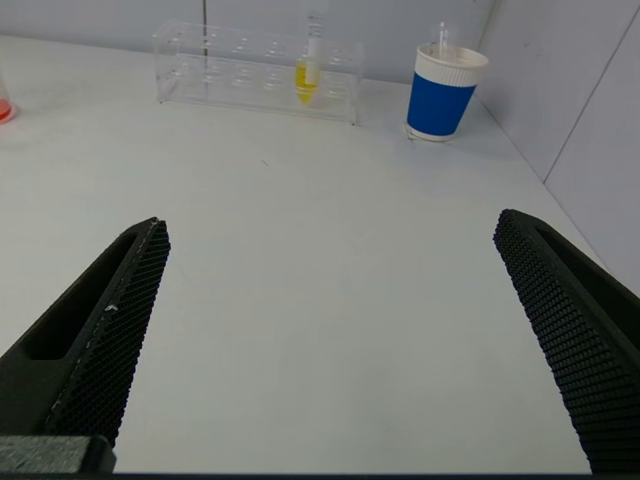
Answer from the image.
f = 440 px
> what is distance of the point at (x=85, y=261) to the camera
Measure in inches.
That's 11.4 in.
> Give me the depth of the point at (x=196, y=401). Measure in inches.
8.8 in, roughly.
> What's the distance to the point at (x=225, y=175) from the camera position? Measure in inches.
15.7 in or so.
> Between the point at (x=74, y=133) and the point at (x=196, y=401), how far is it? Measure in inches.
12.9 in
